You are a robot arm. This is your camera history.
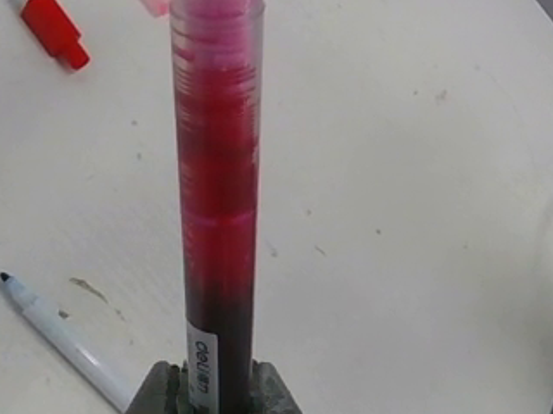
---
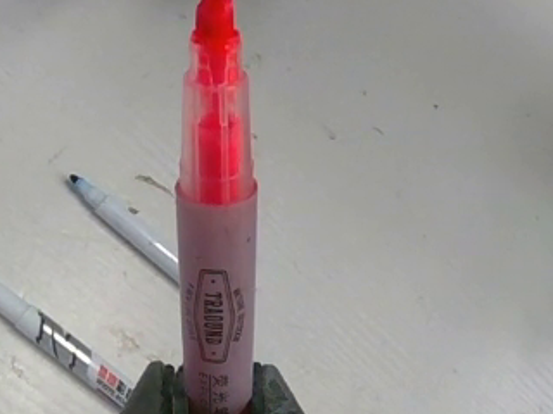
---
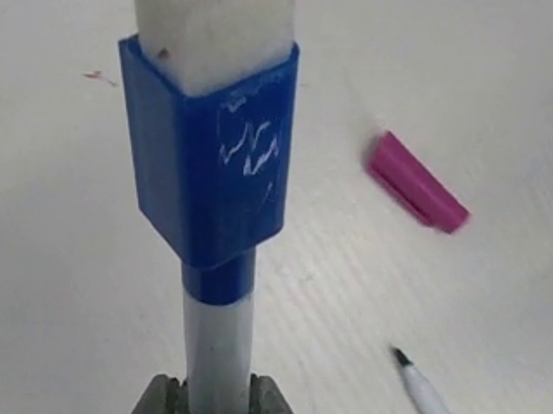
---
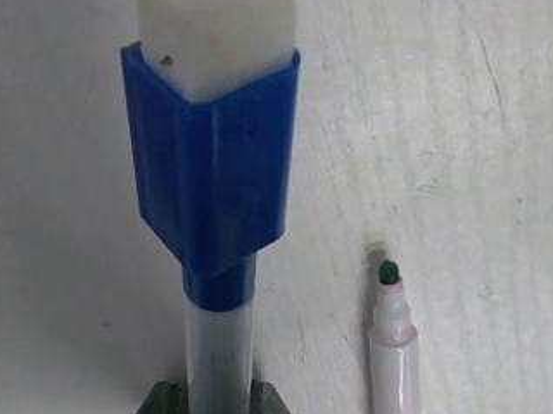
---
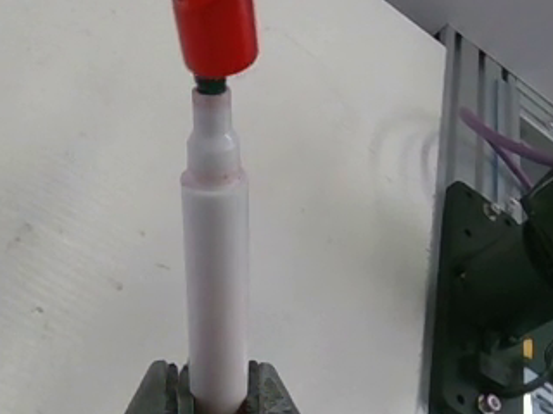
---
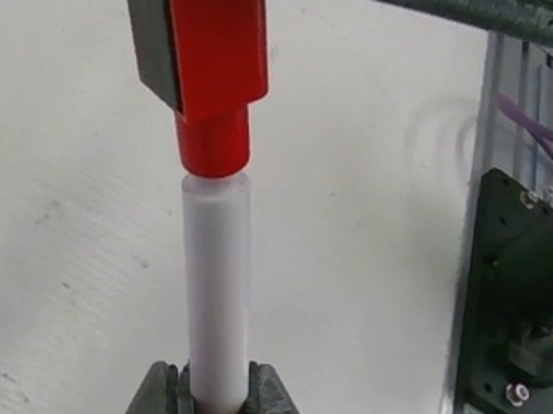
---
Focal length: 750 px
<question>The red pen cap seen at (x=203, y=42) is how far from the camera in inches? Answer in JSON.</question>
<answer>{"value_in": 3.2}</answer>
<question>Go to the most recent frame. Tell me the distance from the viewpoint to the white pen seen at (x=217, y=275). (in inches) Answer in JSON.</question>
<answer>{"value_in": 3.8}</answer>
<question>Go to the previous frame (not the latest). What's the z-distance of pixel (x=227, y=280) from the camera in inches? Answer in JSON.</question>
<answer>{"value_in": 3.9}</answer>
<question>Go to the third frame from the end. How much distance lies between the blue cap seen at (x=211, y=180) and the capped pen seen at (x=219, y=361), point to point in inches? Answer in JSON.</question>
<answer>{"value_in": 1.4}</answer>
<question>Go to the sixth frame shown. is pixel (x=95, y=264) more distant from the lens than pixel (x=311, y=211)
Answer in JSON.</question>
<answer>{"value": false}</answer>
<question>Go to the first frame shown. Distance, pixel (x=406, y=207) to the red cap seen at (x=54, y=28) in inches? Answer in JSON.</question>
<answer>{"value_in": 8.4}</answer>
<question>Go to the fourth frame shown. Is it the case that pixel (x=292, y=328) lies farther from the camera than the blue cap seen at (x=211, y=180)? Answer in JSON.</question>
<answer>{"value": true}</answer>
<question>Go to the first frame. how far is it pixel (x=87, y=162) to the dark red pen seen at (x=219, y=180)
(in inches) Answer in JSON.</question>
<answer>{"value_in": 9.6}</answer>
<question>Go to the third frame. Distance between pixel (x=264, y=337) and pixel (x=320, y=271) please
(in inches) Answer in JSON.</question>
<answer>{"value_in": 1.2}</answer>
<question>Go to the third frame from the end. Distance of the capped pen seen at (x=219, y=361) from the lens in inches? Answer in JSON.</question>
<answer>{"value_in": 4.0}</answer>
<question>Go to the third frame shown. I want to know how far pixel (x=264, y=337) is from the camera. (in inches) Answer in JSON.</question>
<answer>{"value_in": 10.4}</answer>
